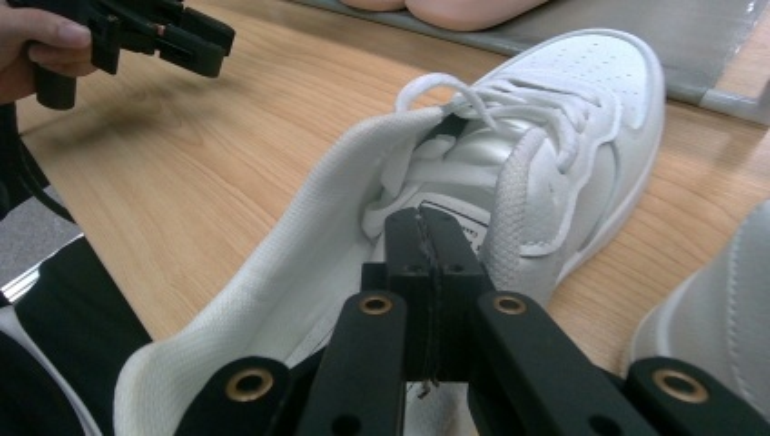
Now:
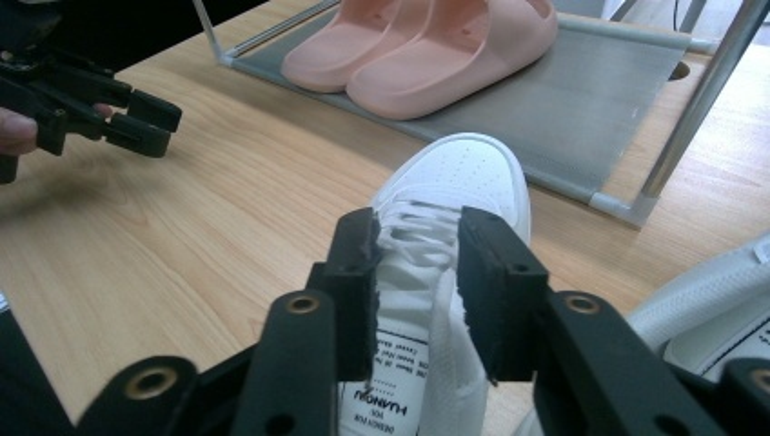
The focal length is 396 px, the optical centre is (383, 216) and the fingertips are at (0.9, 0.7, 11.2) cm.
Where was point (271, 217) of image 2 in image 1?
[331, 132]
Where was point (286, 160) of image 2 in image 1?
[343, 79]
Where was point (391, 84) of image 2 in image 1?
out of view
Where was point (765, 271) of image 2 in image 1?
out of view
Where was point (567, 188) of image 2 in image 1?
[672, 86]
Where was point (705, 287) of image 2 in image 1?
out of view
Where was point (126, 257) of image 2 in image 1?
[183, 174]
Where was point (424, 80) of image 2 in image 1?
out of view
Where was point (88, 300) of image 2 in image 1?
[149, 215]
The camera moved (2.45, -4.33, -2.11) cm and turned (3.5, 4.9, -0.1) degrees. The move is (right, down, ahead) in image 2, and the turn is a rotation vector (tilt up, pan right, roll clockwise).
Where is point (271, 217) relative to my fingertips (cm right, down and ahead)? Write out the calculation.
Match in image 1: (331, 132)
Lens distortion: small
Corrected for the turn = (331, 132) rotated by (-3.5, -4.9, 0.1) degrees = (297, 156)
Disparity in y = 156 - 217 = -61 px
Pixels from centre = 156 - 216 = -60 px
Depth = (focal length * move down - pixels from centre * move ahead) / disparity = (396 * (-4.33) - (-60) * (-2.11)) / (-61) = (-1714.68 - 126.6) / (-61) = -1841.28 / (-61) = 30.2 cm
Right of the camera = (x - centre x) * depth / focal length = (271 - 383) * 30.2 / 396 = -8.5 cm
Down from the camera = (y - centre y) * depth / focal length = (217 - 216) * 30.2 / 396 = 0.1 cm
Offset = (right, down, depth) - fingertips = (-8.5, 0.1, 30.2) - (0.9, 0.7, 11.2) = (-9.4, -0.6, 19.0) cm
Would the fingertips close on that exact spot? no
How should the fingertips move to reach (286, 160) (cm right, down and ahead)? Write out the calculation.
Match in image 1: (343, 79)
Lens distortion: small
Corrected for the turn = (343, 79) rotated by (-3.5, -4.9, 0.1) degrees = (310, 104)
Disparity in y = 104 - 160 = -56 px
Pixels from centre = 104 - 216 = -112 px
Depth = (focal length * move down - pixels from centre * move ahead) / disparity = (396 * (-4.33) - (-112) * (-2.11)) / (-56) = (-1714.68 - 236.32) / (-56) = -1951 / (-56) = 34.8 cm
Right of the camera = (x - centre x) * depth / focal length = (286 - 383) * 34.8 / 396 = -8.5 cm
Down from the camera = (y - centre y) * depth / focal length = (160 - 216) * 34.8 / 396 = -4.9 cm
Offset = (right, down, depth) - fingertips = (-8.5, -4.9, 34.8) - (0.9, 0.7, 11.2) = (-9.4, -5.6, 23.6) cm
Would the fingertips close on that exact spot? no
